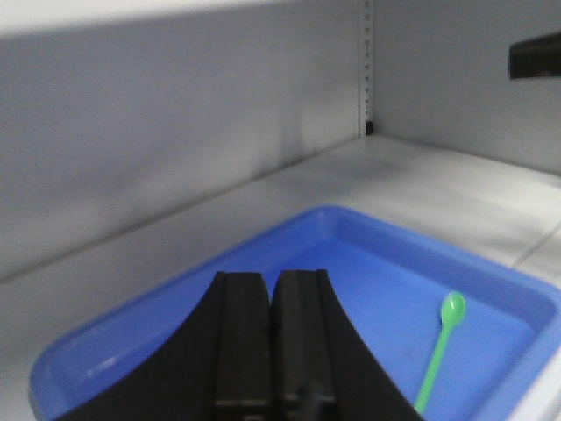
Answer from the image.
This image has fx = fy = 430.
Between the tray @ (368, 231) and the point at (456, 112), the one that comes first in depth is the tray @ (368, 231).
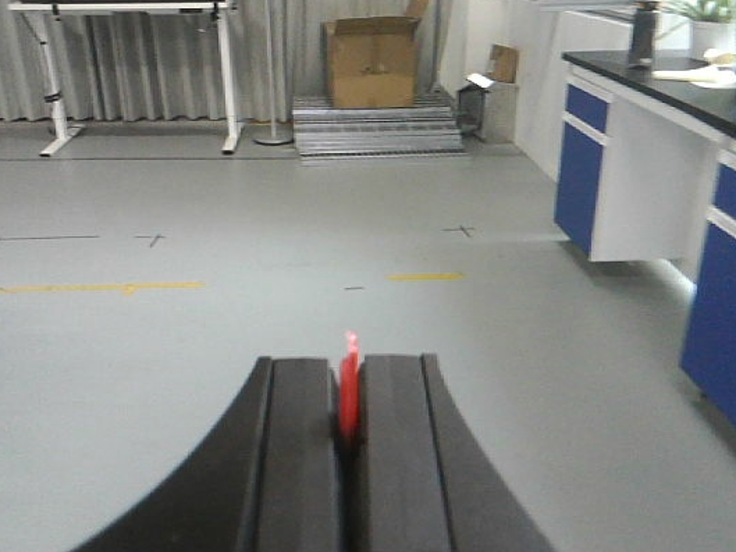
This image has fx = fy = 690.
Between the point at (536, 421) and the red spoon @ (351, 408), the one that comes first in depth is the red spoon @ (351, 408).
